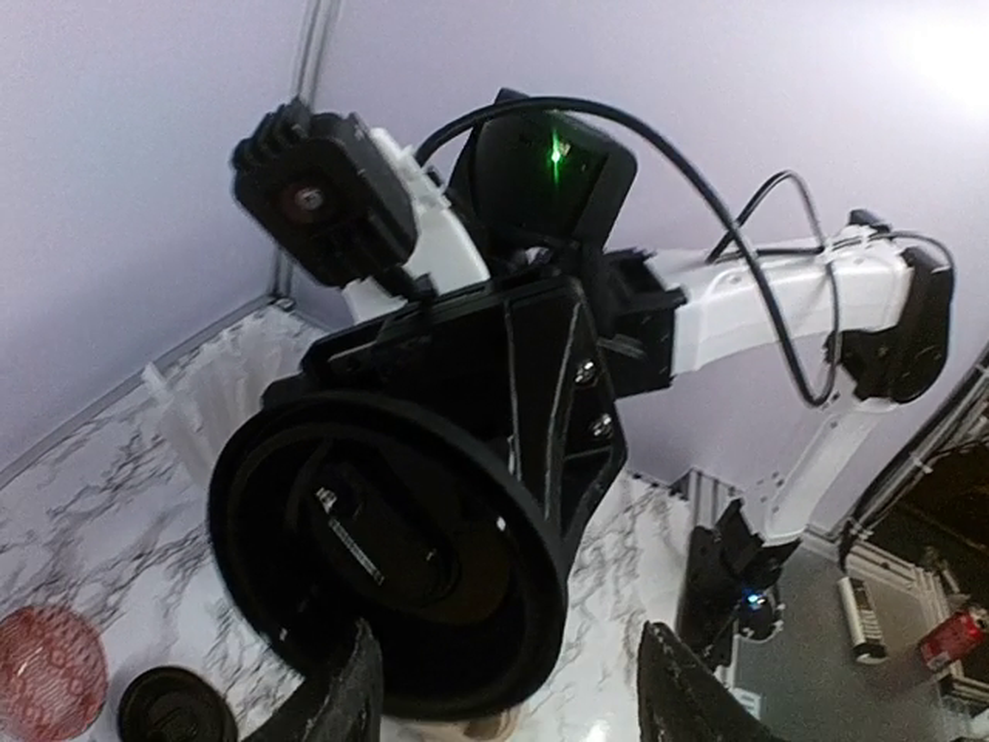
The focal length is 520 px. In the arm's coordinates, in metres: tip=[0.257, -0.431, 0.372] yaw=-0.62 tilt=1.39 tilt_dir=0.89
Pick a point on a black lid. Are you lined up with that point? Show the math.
Black lid: pixel (170, 704)
Spot straight below the gripper: (481, 688)
Gap right in the picture ≈ -0.167 m
Gap up in the picture ≈ 0.046 m (measured parallel to the ground, though from here the point appears below the landing spot)
Picture right, in the arm's axes = (cos(yaw), sin(yaw)) = (cos(-0.62), sin(-0.62)) = (0.814, -0.581)
Picture up, in the arm's axes = (-sin(yaw), cos(yaw)) = (0.581, 0.814)
Move = gap right × picture right + gap up × picture up = -0.167 × (0.814, -0.581) + 0.046 × (0.581, 0.814) = (-0.109, 0.134) m
Goal = tip + move = (0.257, -0.431) + (-0.109, 0.134) = (0.148, -0.297) m
Length of the move = √((-0.109)² + 0.134²) = 0.173 m
Lined up (within 0.02 m)? 0.173 ≥ 0.02, so no
